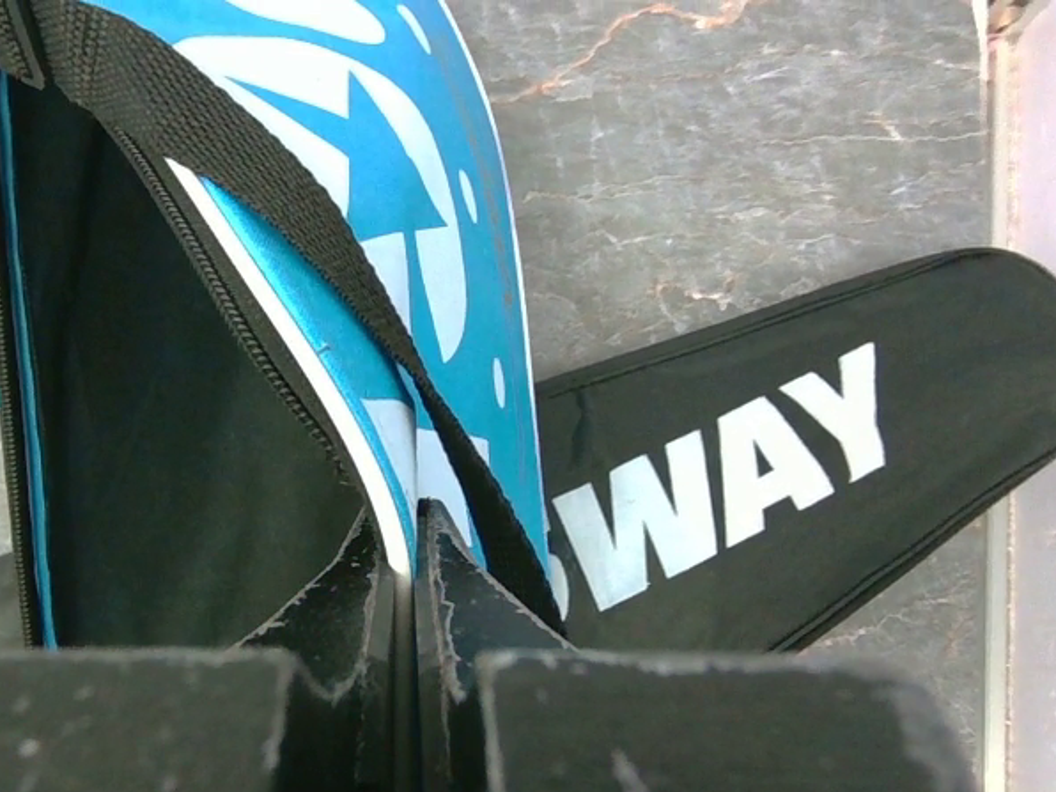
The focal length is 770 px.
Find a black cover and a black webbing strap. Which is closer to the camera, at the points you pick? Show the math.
Black cover: pixel (943, 353), depth ≈ 32.0 cm
Black webbing strap: pixel (119, 71), depth ≈ 12.5 cm
Comparison: 12.5 < 32.0
Answer: black webbing strap
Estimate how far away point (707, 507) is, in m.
0.301
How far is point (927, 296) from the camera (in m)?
0.330
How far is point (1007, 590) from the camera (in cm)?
37.2
